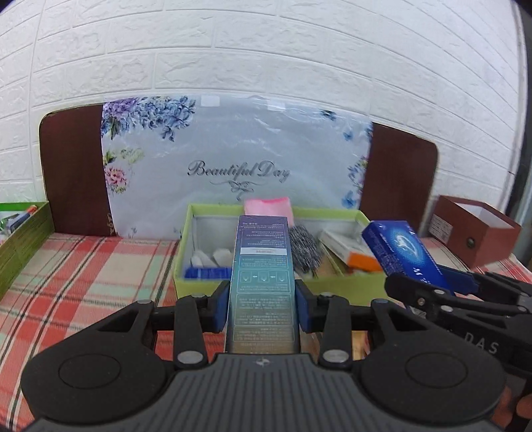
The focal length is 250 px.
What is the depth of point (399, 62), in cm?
36.8
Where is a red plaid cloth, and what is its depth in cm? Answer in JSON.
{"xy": [83, 272], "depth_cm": 31.1}
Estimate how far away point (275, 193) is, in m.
0.434
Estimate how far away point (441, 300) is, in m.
0.116
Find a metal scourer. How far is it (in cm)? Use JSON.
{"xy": [304, 249], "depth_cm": 30.5}
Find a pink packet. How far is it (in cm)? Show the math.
Location: (268, 206)
Edges: (244, 214), (292, 211)
Apparent span = sqrt((292 - 244)^2 + (214 - 211)^2) = 48 px
Actual span ≈ 6.9 cm
Depth = focal length * actual span / apparent span = 250 * 6.9 / 48 = 35.9 cm
